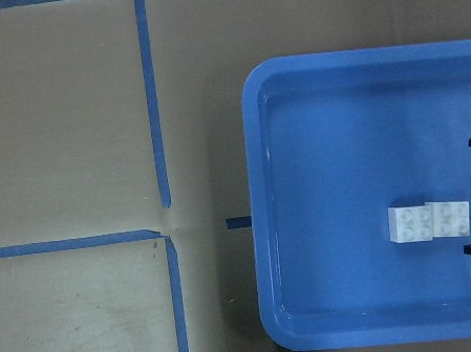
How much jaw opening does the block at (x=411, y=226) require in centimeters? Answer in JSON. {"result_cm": 3.6}
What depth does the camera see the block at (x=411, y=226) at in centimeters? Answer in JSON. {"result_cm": 44.4}
